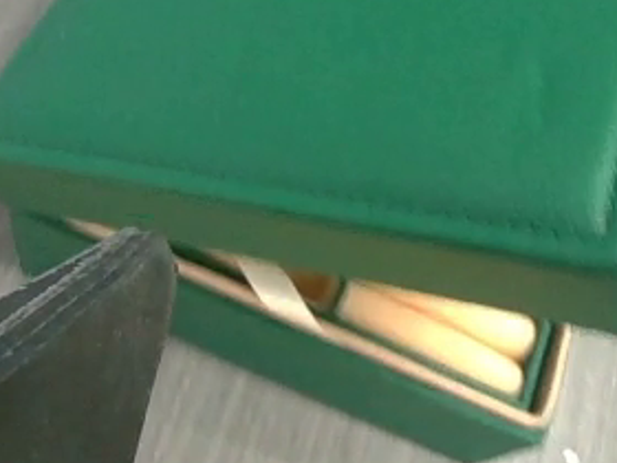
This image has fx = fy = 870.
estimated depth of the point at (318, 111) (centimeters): 20.5
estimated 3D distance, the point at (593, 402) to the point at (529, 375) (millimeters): 81
